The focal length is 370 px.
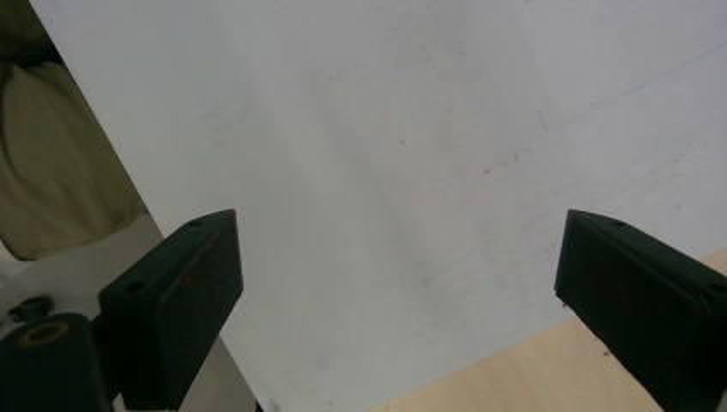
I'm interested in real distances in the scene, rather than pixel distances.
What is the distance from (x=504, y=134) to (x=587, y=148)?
5.5 centimetres

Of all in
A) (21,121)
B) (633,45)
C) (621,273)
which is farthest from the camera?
(21,121)

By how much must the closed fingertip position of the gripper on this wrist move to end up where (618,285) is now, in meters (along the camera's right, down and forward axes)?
(0.043, 0.010, -0.037)

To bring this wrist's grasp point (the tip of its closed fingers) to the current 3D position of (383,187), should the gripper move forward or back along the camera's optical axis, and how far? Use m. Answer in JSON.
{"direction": "forward", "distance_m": 0.127}

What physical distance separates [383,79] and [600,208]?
0.541 feet

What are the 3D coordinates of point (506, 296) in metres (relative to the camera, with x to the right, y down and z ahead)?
(0.096, 0.061, 0.250)

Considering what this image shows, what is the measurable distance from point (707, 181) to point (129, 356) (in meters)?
0.322

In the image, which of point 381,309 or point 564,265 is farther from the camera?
point 381,309

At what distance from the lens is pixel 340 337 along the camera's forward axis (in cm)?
25.2

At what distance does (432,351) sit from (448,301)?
37 mm

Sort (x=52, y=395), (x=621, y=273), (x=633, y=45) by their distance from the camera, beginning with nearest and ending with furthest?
(x=52, y=395)
(x=621, y=273)
(x=633, y=45)

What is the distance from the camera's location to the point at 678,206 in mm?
244

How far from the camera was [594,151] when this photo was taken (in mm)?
239

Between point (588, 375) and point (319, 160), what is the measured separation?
0.246 m

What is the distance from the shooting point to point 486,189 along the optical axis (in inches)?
9.48

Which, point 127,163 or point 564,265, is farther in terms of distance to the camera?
point 127,163

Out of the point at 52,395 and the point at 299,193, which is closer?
the point at 52,395

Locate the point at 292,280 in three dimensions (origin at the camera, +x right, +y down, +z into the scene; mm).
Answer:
(-47, 50, 247)

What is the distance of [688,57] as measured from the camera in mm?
232

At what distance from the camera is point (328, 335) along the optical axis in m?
0.252

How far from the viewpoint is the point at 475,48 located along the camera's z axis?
0.230 m

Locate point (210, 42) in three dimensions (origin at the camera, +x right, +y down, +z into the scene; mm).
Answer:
(-94, -100, 227)

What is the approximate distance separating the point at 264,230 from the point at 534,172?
0.178 metres

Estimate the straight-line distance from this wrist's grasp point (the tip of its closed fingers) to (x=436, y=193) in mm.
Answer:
135

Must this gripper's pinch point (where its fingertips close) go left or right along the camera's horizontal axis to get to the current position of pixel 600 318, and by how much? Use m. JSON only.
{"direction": "right", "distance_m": 0.044}

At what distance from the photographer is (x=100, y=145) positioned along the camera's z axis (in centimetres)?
33.6

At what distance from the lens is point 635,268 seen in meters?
0.070
